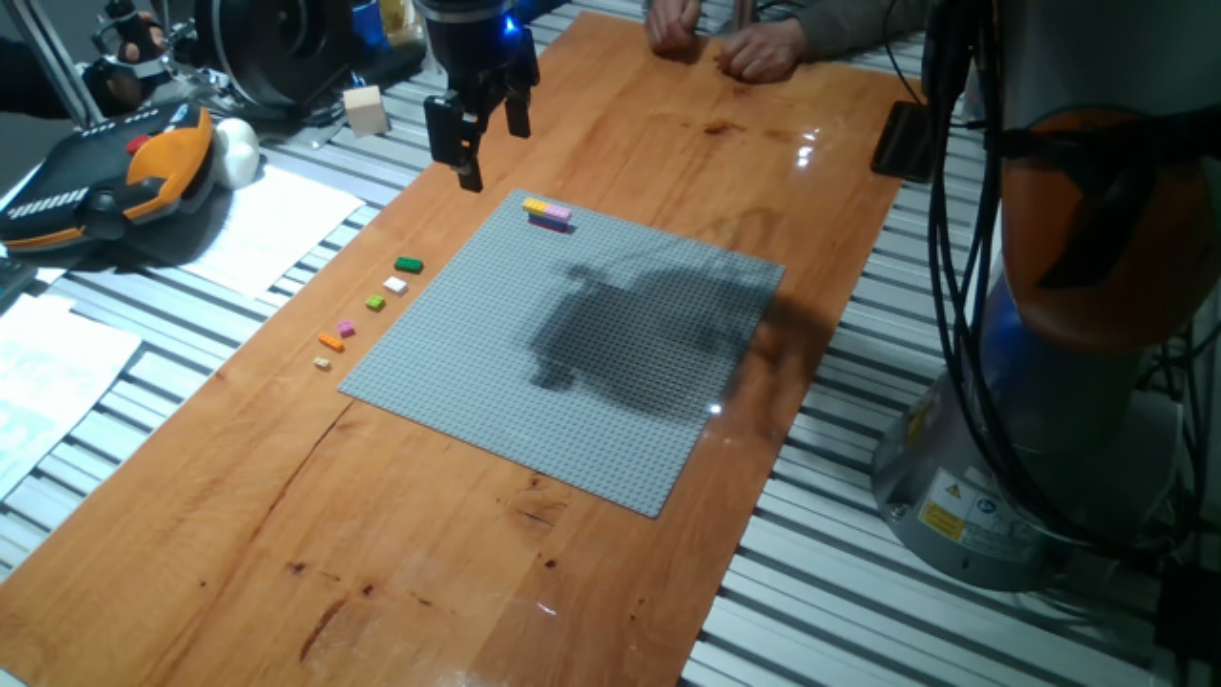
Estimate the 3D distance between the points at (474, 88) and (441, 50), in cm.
4.1
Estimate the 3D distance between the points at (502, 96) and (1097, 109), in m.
0.494
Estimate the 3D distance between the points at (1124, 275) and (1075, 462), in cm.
23.0
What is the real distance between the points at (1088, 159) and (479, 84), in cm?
48.0
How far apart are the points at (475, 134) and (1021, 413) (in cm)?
49.9
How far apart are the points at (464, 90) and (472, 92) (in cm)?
0.8
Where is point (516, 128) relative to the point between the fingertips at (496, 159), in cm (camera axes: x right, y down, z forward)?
1.6, -3.4, 2.0
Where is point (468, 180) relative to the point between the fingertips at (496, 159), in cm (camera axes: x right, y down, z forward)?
-2.0, 2.9, -4.8
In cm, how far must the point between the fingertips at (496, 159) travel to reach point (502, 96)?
6.8
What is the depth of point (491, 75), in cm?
76.5
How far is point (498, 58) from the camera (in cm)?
72.7
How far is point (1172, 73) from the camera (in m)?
0.449
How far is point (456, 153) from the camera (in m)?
0.752
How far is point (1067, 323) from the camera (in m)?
0.515
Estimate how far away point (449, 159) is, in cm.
76.0
